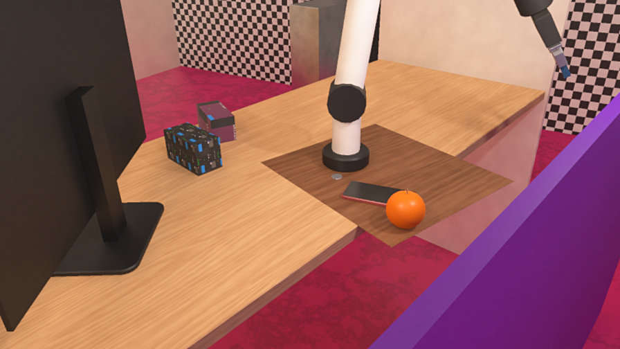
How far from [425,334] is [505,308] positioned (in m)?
0.197

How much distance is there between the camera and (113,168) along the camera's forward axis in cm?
84.5

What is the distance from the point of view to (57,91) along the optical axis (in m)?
0.709

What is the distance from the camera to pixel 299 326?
1715 millimetres

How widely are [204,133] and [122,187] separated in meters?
0.216

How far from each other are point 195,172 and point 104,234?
0.289 metres

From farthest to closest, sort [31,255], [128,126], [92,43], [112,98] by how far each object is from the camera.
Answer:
[128,126]
[112,98]
[92,43]
[31,255]

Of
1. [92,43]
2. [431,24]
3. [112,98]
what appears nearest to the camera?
[92,43]

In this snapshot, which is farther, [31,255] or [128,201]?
[128,201]

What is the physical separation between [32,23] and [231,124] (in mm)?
622

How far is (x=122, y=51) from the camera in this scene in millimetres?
974

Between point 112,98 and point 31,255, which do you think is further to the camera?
point 112,98

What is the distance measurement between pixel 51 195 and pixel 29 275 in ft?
0.390

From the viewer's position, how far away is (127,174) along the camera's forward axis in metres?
1.106

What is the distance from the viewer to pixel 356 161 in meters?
1.083

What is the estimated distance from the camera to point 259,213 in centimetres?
94.9

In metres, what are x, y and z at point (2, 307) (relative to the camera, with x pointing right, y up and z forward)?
(-0.367, -0.159, 0.570)

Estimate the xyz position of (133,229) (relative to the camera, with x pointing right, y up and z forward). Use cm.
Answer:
(-32.8, -10.2, 88.9)

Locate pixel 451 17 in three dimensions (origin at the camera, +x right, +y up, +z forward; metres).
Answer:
(0.505, 0.560, 1.706)

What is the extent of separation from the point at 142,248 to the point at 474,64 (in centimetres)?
134.9

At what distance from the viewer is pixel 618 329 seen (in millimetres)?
1681

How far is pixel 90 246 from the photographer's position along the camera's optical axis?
0.845m

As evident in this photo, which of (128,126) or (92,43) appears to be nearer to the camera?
(92,43)
